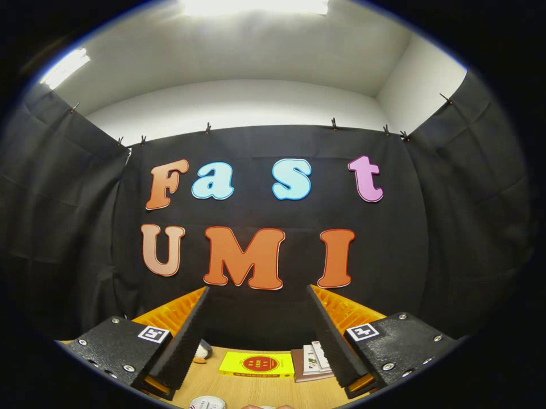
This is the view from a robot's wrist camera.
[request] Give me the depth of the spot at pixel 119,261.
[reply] Its depth is about 30.2 in.
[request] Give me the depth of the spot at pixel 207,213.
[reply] Its depth is about 33.1 in.
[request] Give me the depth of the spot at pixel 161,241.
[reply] Its depth is about 32.1 in.
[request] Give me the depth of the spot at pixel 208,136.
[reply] Its depth is about 39.7 in.
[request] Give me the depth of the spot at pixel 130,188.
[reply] Its depth is about 36.7 in.
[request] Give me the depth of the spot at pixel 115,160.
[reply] Its depth is about 36.3 in.
